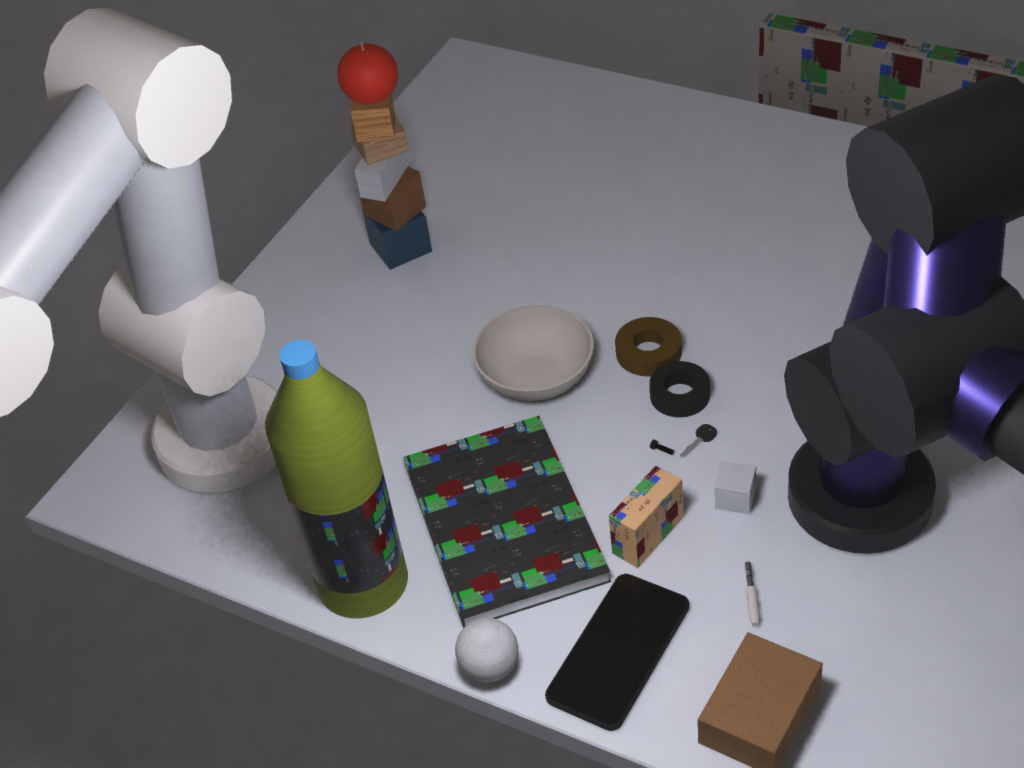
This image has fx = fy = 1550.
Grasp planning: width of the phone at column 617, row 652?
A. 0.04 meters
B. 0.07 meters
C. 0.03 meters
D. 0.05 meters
B. 0.07 meters
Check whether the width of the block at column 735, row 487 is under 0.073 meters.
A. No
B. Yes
B. Yes
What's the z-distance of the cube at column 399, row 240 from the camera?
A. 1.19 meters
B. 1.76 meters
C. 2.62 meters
B. 1.76 meters
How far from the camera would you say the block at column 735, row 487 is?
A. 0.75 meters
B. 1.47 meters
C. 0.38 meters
B. 1.47 meters
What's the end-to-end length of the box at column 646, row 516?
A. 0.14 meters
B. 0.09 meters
B. 0.09 meters
